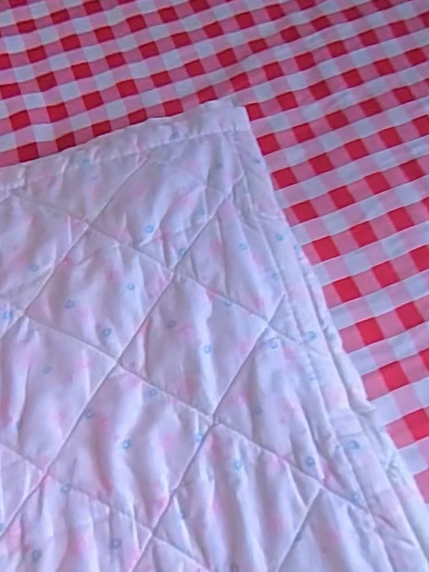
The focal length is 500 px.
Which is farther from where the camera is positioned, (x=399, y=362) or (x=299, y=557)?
(x=399, y=362)

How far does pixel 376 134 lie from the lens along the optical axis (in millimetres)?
620

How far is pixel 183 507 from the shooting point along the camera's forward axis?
428 millimetres

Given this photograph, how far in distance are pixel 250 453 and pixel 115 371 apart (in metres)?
0.136

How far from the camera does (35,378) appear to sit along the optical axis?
451 millimetres

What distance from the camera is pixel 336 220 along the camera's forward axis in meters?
0.584

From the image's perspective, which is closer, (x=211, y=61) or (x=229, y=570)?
(x=229, y=570)

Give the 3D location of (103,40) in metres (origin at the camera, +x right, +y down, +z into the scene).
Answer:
(-0.156, -0.347, 0.678)

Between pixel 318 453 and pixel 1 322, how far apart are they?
304mm

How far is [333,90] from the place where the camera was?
644 mm

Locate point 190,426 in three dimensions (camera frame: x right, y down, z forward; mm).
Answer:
(-21, 118, 447)

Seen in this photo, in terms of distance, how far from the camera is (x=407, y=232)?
57.8 centimetres

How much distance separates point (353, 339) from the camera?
1.808 feet

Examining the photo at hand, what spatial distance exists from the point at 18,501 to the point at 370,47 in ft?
2.178

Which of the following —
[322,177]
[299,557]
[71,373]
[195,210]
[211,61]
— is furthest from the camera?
[211,61]

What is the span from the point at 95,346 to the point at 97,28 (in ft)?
1.562

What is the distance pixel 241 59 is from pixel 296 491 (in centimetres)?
53.4

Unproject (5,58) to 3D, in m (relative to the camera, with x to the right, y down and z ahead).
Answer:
(-0.285, -0.314, 0.664)

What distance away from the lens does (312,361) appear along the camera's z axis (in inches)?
18.49

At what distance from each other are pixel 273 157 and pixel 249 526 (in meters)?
0.406

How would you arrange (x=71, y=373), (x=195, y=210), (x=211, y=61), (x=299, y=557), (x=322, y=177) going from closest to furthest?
(x=299, y=557), (x=71, y=373), (x=195, y=210), (x=322, y=177), (x=211, y=61)

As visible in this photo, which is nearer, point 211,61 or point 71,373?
point 71,373

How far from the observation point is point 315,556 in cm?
40.8
